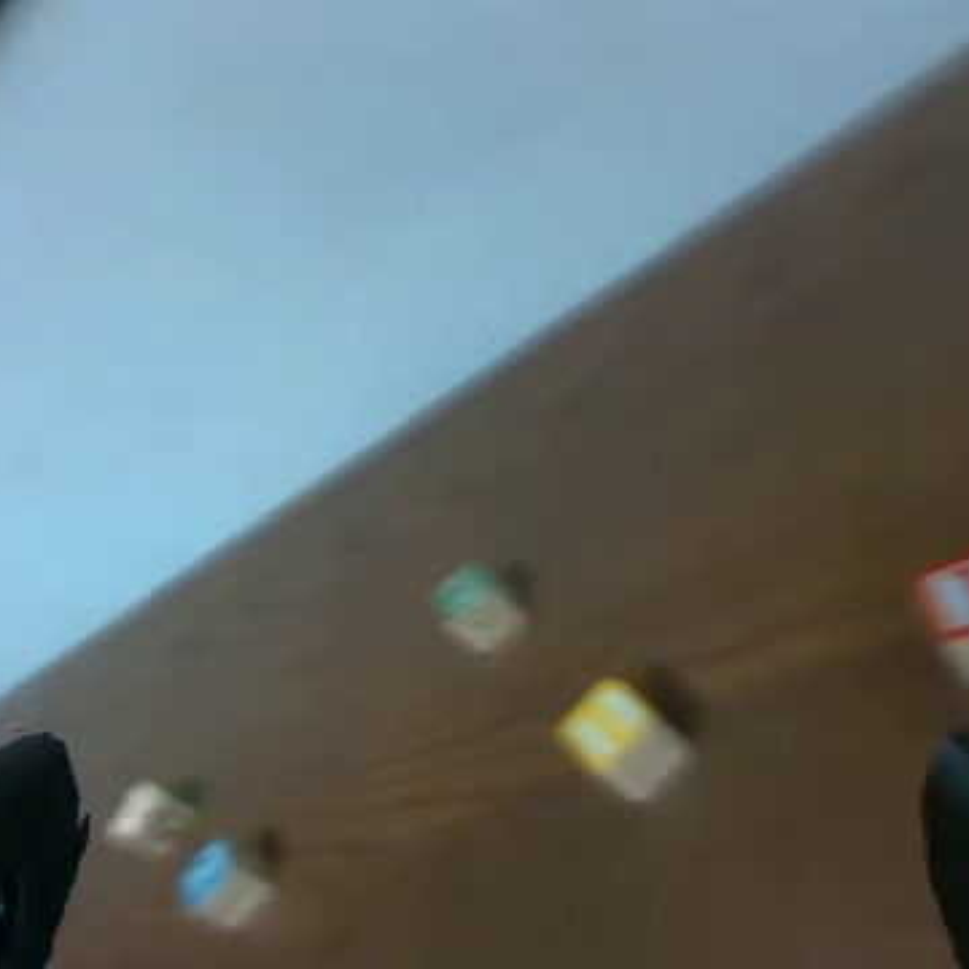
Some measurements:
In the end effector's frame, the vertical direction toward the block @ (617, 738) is down.
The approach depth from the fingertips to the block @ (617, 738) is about 19.1 centimetres.
